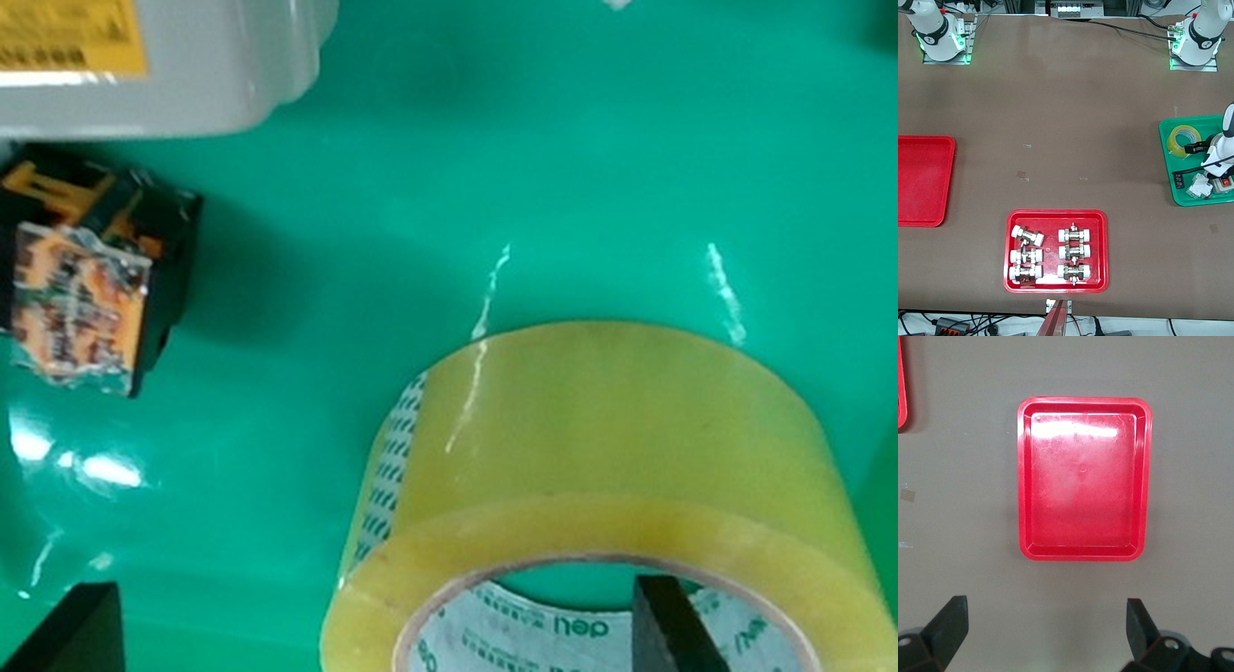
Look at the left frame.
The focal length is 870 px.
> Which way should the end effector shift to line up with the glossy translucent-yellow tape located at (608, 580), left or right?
Right.
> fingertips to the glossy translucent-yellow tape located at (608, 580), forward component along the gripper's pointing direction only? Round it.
Approx. 5 cm.
